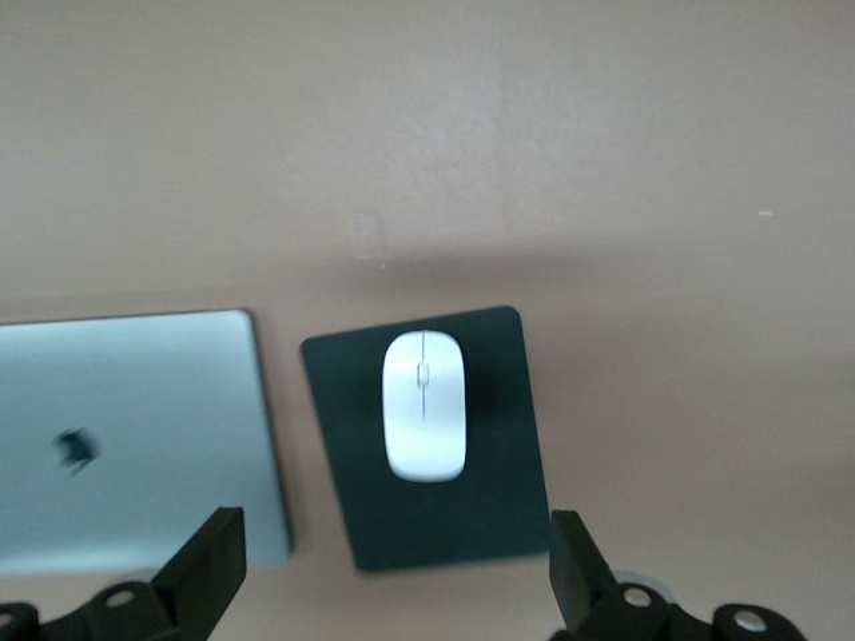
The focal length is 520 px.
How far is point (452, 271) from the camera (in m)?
0.361
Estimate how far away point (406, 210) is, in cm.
35.2
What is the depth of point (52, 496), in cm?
41.3
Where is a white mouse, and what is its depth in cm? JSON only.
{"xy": [422, 366], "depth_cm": 35.9}
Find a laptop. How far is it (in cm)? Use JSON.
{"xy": [135, 426], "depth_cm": 39.2}
